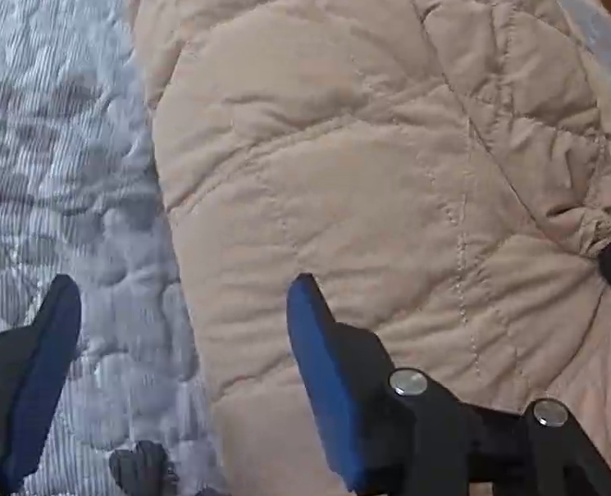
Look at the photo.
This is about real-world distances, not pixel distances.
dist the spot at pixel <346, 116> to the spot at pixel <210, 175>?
roughly 44 millimetres
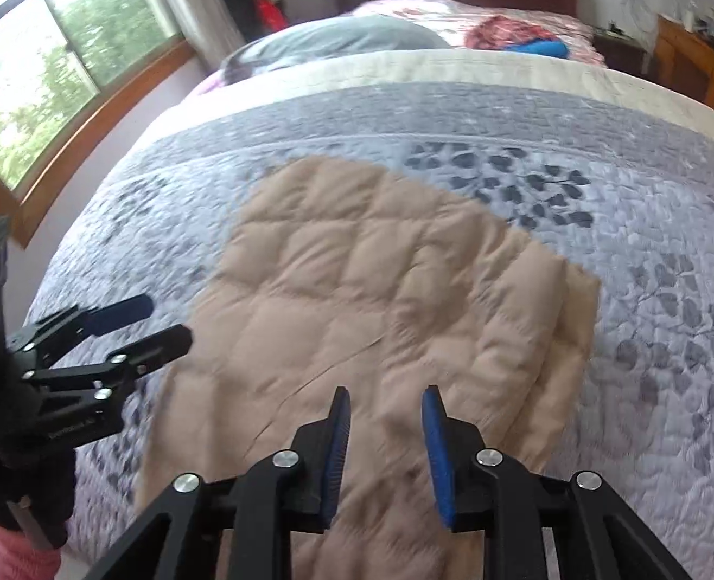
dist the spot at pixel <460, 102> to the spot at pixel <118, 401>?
roughly 482 millimetres
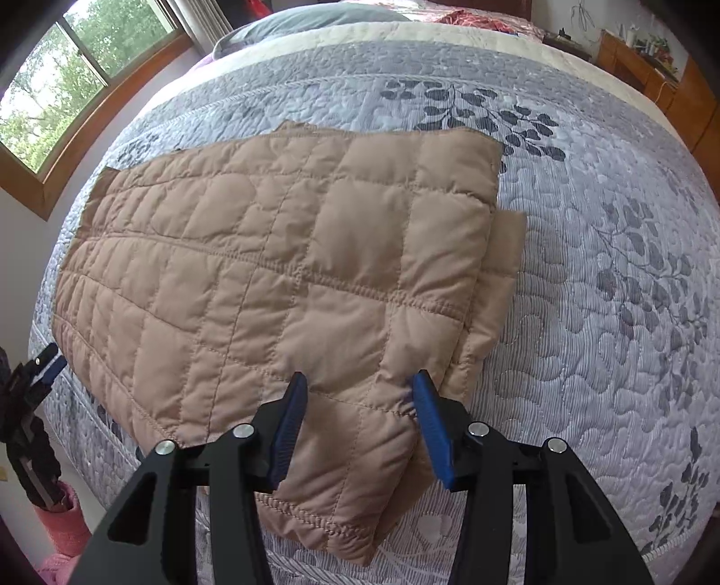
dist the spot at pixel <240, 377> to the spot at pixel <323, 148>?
roughly 152 millimetres
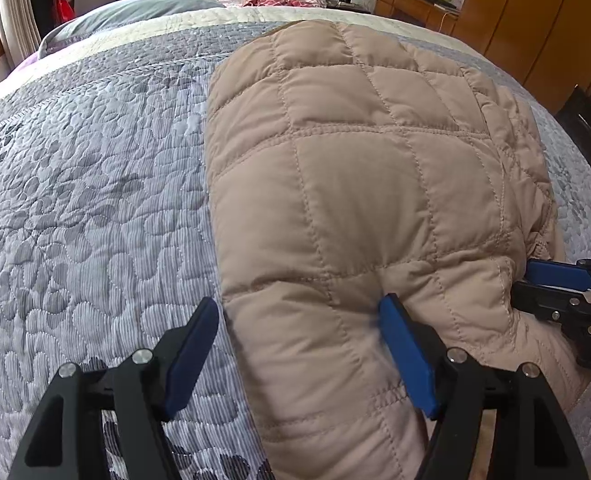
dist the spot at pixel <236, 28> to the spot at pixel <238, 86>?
roughly 329 millimetres
